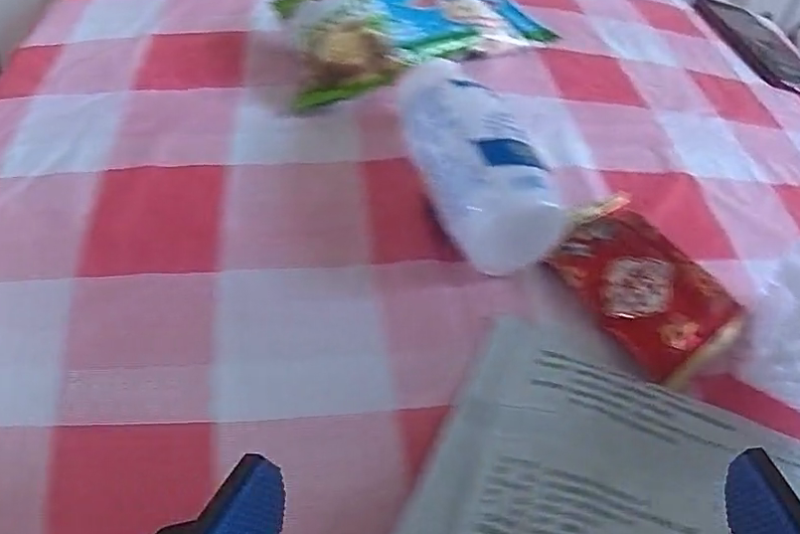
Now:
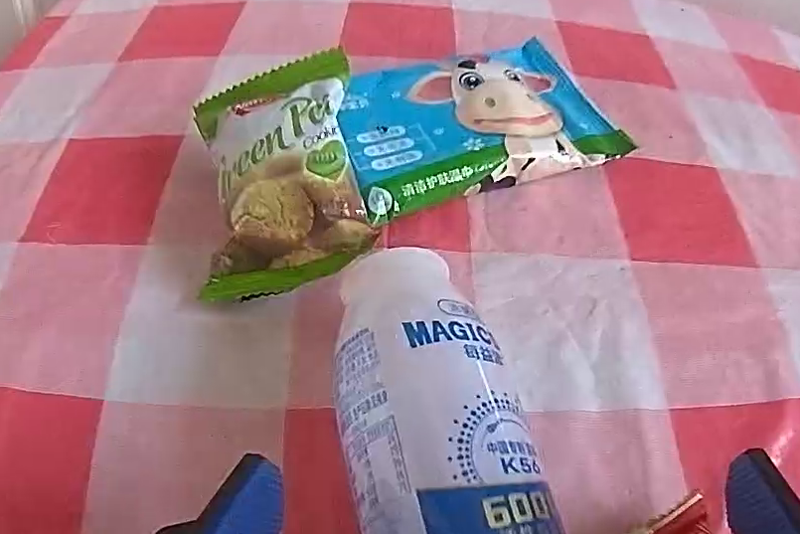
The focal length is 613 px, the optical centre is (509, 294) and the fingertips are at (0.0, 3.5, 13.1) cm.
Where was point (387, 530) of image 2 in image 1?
[453, 166]
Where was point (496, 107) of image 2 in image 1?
[468, 11]
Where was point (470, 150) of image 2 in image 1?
[456, 32]
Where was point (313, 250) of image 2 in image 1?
[372, 72]
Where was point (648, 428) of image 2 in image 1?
[586, 175]
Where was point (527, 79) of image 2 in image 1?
out of view
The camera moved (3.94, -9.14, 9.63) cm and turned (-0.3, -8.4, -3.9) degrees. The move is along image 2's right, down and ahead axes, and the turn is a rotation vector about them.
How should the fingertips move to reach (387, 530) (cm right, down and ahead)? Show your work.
In image 1: (453, 166)
Lens distortion: noticeable, but triangulation still works here
Corrected for the turn = (453, 166) rotated by (0.3, 8.4, 3.9) degrees = (552, 162)
Disparity in y = 162 - 530 = -368 px
Pixels from centre = 162 - 294 = -132 px
Depth = (focal length × move down - pixels from centre × move ahead) / disparity = (613 × (-9.14) - (-132) × 9.63) / (-368) = (-5602.82 - (-1271.16)) / (-368) = -4331.66 / (-368) = 11.8 cm
Right of the camera ≈ -2.5 cm
Down from the camera ≈ 4.9 cm
From the fingertips = (right, down, depth) - fingertips = (-2.5, 4.9, 11.8) - (0.0, 3.5, 13.1) = (-2.5, 1.4, -1.3) cm
If I closed now, would that point be between the fingertips? maybe
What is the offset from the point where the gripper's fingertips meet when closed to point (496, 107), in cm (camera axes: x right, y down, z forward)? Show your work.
In image 1: (468, 11)
Lens distortion: too large to triangulate
Depth by eye ≈ 22.1 cm
Right of the camera ≈ -0.5 cm
Down from the camera ≈ -7.0 cm
From the fingertips = (right, down, depth) - fingertips = (-0.5, -7.0, 22.1) - (0.0, 3.5, 13.1) = (-0.5, -10.5, 9.0) cm
If I closed now, would that point be between the fingertips? no
